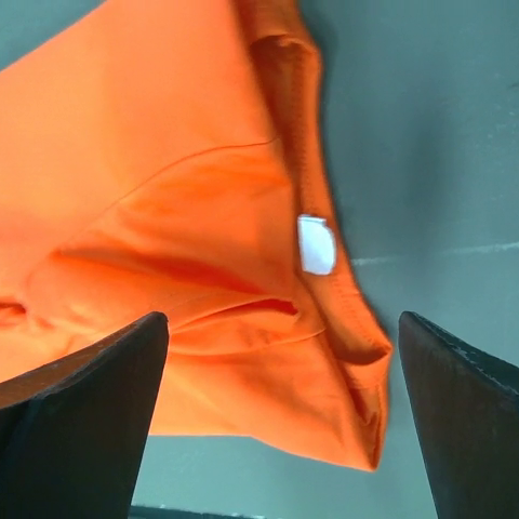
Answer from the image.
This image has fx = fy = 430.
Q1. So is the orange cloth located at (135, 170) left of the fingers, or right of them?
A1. Left, no doubt.

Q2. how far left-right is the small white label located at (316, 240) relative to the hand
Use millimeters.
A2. Maybe 15 millimeters to the right.

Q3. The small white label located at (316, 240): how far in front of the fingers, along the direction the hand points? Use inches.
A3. That'd be 2.2 inches.

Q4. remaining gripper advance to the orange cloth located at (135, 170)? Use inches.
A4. Around 3.6 inches to go.

